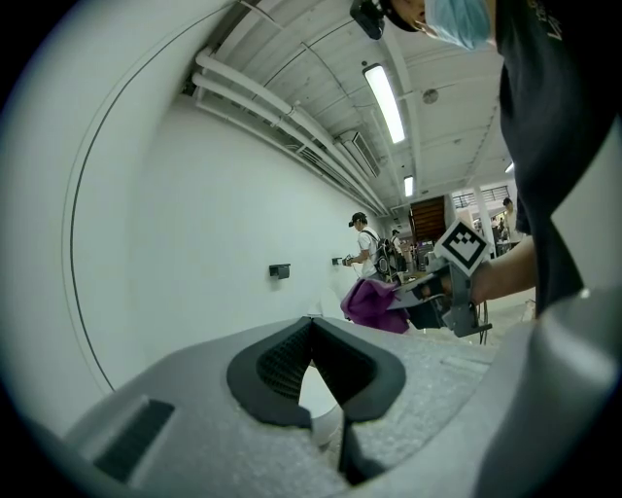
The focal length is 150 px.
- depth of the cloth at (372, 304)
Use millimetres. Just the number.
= 210
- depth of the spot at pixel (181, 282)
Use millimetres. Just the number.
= 744
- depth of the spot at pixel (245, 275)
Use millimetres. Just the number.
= 1120
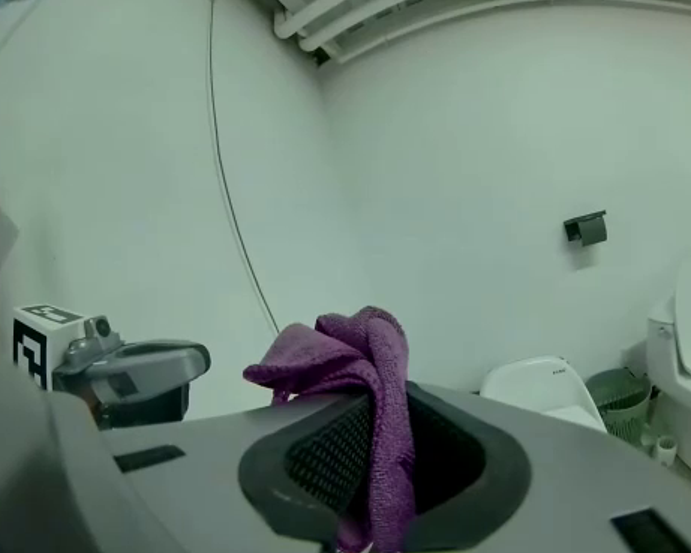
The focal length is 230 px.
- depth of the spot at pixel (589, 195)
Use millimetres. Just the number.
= 641
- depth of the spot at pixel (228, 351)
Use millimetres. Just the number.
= 528
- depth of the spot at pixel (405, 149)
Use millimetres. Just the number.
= 1085
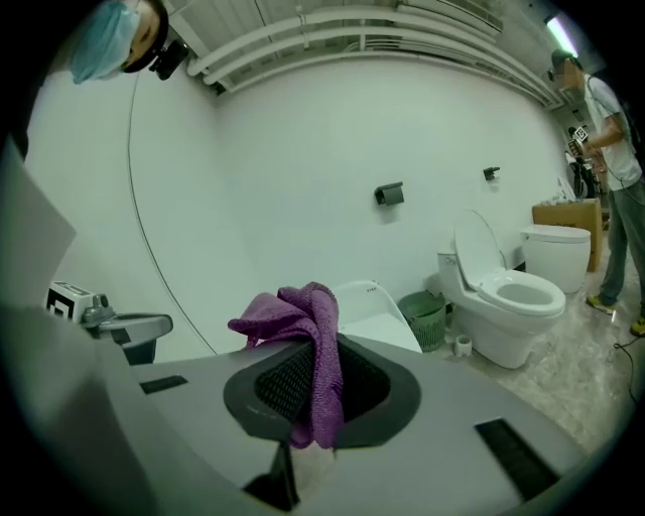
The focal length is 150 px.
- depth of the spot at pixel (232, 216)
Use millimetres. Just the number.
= 1024
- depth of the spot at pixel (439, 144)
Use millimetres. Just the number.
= 879
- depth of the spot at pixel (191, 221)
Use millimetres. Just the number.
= 646
